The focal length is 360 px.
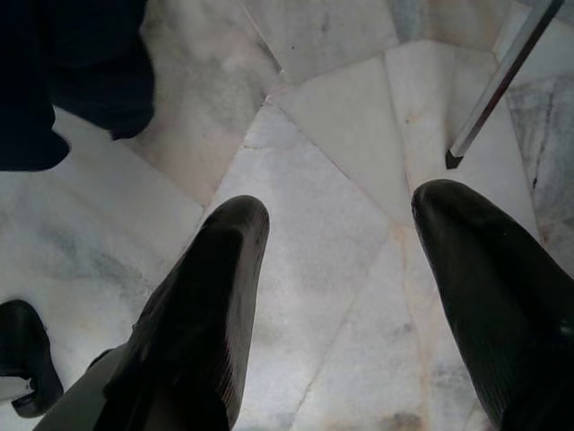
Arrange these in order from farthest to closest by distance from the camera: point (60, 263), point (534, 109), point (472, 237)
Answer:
point (534, 109) → point (60, 263) → point (472, 237)

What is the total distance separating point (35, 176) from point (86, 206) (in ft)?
0.305

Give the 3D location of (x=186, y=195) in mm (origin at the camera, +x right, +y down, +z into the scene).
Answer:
(-171, -28, 624)

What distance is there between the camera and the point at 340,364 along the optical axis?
658 millimetres

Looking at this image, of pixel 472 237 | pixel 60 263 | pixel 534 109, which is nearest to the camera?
pixel 472 237

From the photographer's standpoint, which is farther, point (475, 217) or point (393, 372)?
point (393, 372)

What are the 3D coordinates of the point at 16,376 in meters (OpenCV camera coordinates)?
(-0.433, 0.264, 0.582)

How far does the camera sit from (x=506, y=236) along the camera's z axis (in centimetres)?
6.8

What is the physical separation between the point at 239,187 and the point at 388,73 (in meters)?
0.349

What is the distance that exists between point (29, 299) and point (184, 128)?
0.377 m

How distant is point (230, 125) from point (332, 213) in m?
0.239

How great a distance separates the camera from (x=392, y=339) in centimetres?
67.1

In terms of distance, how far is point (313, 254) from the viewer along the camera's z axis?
65.1cm

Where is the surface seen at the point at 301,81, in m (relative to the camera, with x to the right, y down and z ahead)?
(0.028, -0.235, 0.653)

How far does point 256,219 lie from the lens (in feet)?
0.296

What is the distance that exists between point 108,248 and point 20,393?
0.879 ft

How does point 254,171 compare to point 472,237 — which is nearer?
point 472,237

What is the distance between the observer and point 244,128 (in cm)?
63.8

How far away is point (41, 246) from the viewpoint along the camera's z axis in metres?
0.594

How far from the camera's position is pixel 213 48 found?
634mm

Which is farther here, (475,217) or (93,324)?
(93,324)

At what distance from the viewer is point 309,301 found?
2.132ft

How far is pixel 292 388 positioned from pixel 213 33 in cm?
64.2
